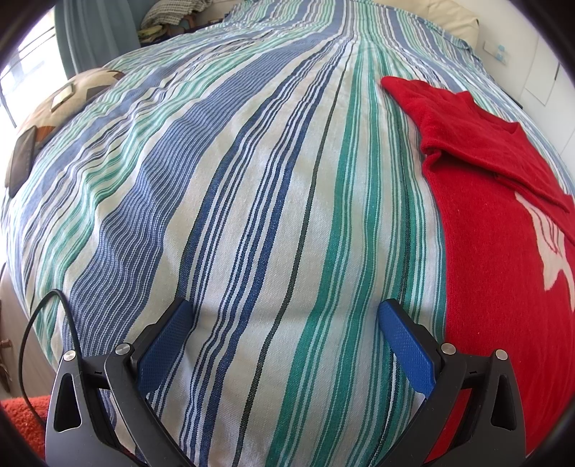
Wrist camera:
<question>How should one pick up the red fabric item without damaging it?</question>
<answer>Pinch a fold gently and lift slowly.</answer>
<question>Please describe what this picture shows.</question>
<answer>The picture shows a bed with a striped cover in blue, green and white, a red garment lying on its right side, and two dark gripper fingers with blue inner pads in the foreground.</answer>
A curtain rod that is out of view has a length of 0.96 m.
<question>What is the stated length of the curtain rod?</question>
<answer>0.96 m</answer>
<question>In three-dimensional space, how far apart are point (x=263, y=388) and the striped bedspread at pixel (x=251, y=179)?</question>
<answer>~4.1 in</answer>
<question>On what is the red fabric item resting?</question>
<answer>It is resting on the striped bed cover.</answer>
